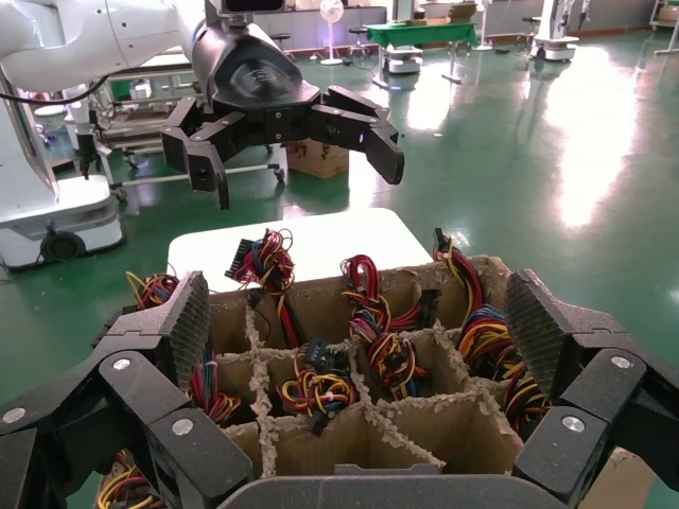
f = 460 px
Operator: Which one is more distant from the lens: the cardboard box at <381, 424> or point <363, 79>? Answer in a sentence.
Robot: Comparing how far the cardboard box at <381, 424> and point <363, 79> are from the camera, the farther is point <363, 79>.
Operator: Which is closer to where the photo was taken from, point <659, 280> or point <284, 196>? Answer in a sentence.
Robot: For point <659, 280> versus point <284, 196>, closer to the camera is point <659, 280>.
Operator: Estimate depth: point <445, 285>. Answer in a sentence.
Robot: From where the picture was taken, point <445, 285> is about 0.53 metres away.
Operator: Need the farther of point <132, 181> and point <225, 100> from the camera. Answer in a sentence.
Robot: Between point <132, 181> and point <225, 100>, the greater distance from the camera belongs to point <132, 181>.
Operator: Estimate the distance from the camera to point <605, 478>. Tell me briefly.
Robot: Point <605, 478> appears at a camera distance of 0.32 metres.
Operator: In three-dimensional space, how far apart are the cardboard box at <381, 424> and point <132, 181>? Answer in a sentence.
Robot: Taking depth into account, the cardboard box at <381, 424> and point <132, 181> are 2.94 metres apart.
